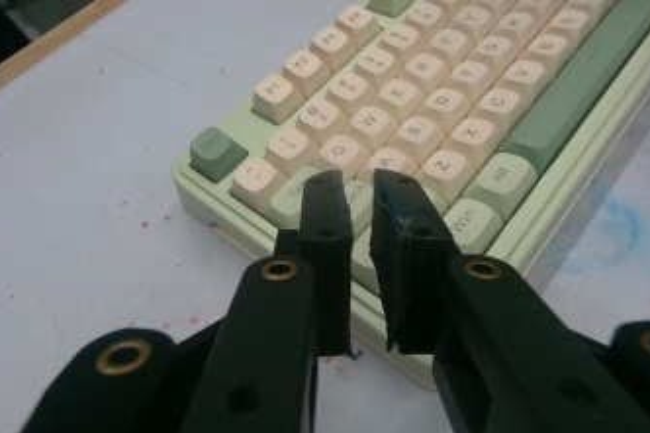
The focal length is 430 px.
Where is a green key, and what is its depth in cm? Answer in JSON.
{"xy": [218, 151], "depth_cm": 17.2}
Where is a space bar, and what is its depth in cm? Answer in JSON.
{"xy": [547, 128], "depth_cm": 15.4}
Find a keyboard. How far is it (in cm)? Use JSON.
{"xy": [476, 95], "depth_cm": 17.2}
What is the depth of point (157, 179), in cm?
22.9
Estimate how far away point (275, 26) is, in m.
0.289
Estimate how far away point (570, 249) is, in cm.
15.6
